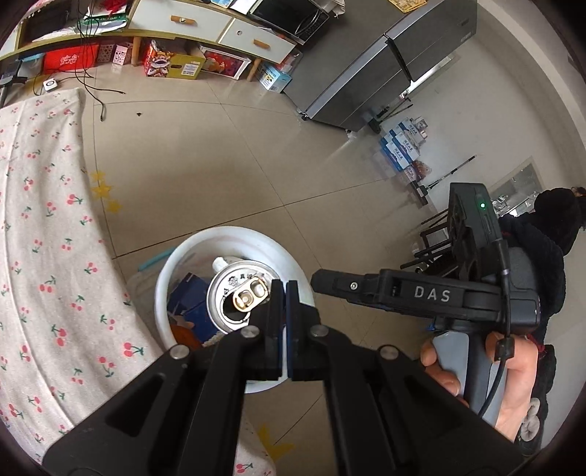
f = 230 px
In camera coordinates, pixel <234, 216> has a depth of 672mm.
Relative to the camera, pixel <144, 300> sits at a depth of 310mm.
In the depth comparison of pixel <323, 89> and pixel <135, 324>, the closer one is pixel <135, 324>.
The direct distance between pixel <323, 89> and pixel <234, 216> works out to 1092mm.
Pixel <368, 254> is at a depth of 1059mm.
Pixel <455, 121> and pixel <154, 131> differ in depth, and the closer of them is pixel <154, 131>.
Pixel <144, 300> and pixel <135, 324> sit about 201mm from each other.
